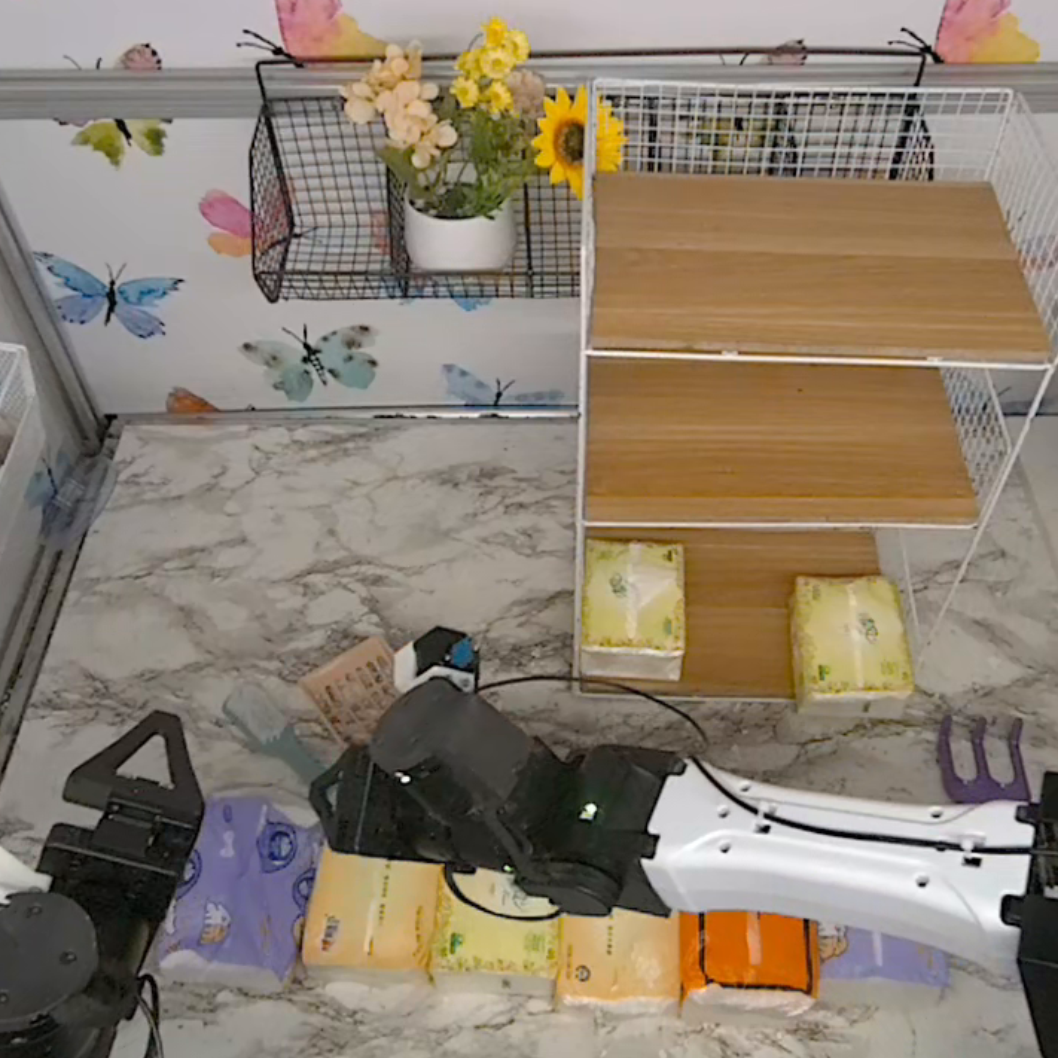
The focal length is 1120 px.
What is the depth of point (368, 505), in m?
1.158
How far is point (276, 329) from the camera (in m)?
1.188
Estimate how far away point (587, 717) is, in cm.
100.5
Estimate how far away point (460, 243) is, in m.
0.935
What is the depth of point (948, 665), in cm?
104.1
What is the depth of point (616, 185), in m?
0.824
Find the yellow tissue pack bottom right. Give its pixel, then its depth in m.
(850, 631), 0.988 m
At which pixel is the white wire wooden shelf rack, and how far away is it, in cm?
(822, 331), 70.9 cm
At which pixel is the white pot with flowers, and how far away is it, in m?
(475, 137), 0.878 m
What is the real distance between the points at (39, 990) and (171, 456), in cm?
84.6
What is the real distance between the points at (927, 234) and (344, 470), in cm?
65.7
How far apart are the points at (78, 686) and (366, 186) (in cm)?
52.1
